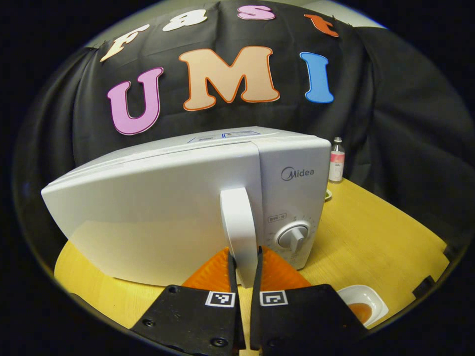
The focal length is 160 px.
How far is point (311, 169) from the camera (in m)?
0.134
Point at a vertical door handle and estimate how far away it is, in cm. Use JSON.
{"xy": [240, 222], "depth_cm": 10.6}
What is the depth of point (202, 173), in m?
0.115
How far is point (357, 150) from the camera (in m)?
0.671
